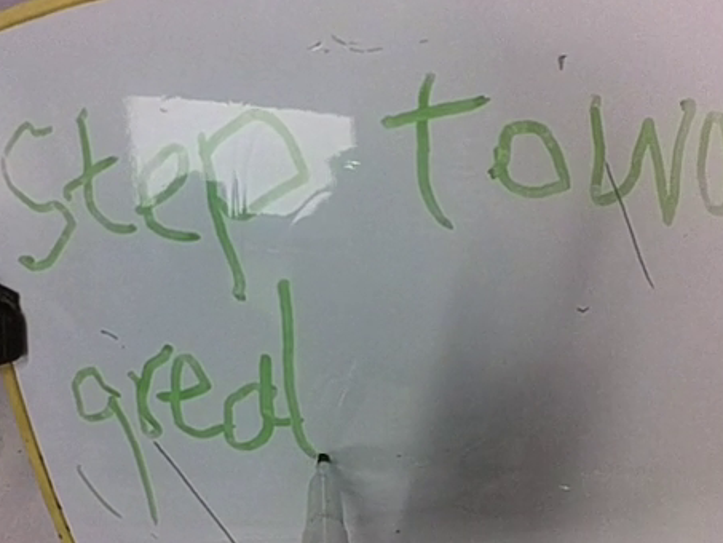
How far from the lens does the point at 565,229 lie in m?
0.124

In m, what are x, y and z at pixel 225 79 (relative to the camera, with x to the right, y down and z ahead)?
(-0.031, -0.045, 0.120)

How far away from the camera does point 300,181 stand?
12.5 cm

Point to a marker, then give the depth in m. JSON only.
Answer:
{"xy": [323, 529], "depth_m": 0.105}

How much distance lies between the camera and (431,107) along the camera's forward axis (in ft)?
0.391

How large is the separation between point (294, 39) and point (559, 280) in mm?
83

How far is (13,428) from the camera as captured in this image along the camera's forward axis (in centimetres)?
25.8

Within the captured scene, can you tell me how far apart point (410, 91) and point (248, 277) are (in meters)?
0.058

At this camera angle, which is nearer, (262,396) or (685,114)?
(685,114)

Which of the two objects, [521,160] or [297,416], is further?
[297,416]

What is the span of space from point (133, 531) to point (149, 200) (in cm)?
10.9

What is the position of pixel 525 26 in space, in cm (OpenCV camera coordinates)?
(3.7, -5.5, 11.3)

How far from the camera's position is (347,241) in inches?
5.05

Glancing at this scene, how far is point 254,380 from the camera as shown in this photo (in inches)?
5.48

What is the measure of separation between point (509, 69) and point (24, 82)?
12.1cm

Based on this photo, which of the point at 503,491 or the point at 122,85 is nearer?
the point at 122,85

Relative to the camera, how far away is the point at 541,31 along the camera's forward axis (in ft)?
0.370

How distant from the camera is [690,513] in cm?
14.2
